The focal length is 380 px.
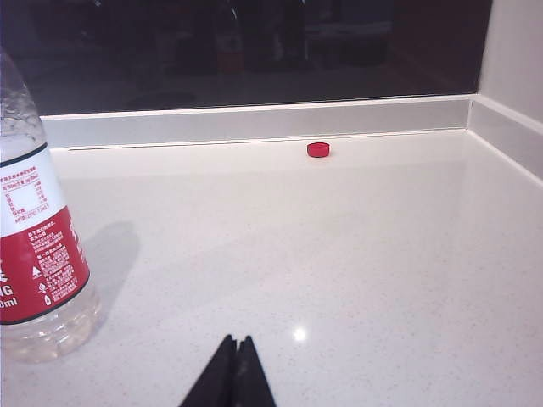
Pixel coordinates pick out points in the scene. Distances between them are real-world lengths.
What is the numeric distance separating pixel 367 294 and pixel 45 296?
20.9 centimetres

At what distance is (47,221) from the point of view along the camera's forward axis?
217 millimetres

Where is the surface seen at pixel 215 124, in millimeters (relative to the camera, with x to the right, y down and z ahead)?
(-101, -129, 635)

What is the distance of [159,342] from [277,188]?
0.25 metres

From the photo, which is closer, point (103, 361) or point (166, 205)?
point (103, 361)

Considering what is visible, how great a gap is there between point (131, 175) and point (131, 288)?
10.39 inches

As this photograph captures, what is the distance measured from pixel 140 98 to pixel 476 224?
1.743 feet

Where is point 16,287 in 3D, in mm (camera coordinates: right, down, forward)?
(-143, 47, 213)

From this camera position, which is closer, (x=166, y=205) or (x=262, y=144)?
(x=166, y=205)

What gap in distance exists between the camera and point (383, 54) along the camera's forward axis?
1.981ft

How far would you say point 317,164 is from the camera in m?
0.53

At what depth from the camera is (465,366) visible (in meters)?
0.22

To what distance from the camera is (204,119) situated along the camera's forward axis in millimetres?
632

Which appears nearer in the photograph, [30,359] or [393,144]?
[30,359]

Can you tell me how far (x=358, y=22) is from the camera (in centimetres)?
58.2

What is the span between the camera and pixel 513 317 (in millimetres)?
256

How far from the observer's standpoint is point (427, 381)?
21.5 cm

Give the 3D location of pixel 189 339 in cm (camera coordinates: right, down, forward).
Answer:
(-5.7, 9.0, 25.3)

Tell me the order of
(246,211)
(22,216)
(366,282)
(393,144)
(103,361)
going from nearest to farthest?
(22,216), (103,361), (366,282), (246,211), (393,144)

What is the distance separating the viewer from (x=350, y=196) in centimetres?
43.5

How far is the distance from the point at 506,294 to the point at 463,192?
0.17 m

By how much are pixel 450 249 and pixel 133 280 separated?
0.27 m

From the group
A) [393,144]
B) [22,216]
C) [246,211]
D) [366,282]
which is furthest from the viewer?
[393,144]
